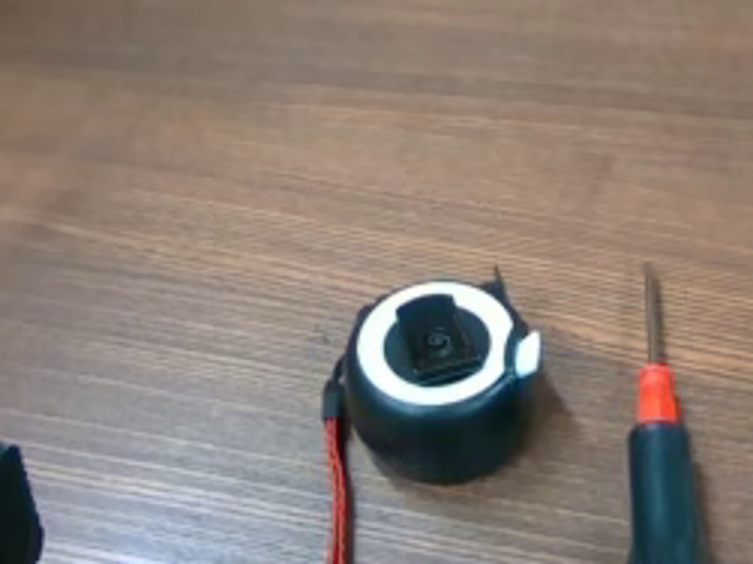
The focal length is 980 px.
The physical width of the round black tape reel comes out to 5.2cm.
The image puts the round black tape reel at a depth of 27.2cm.
